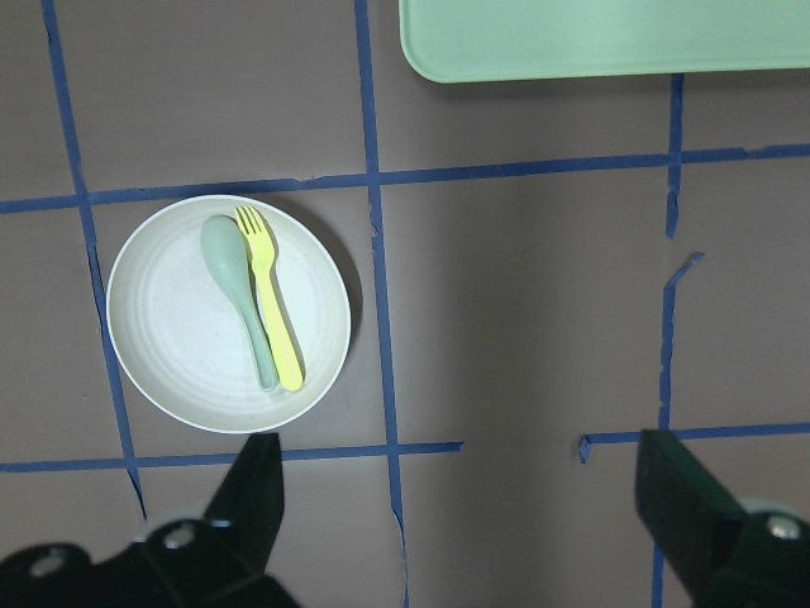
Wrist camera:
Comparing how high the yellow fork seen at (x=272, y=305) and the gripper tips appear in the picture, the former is higher.
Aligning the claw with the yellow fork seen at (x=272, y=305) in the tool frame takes 0.138 meters left and 0.033 meters down.
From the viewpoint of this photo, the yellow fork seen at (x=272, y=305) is 0.492 meters away.
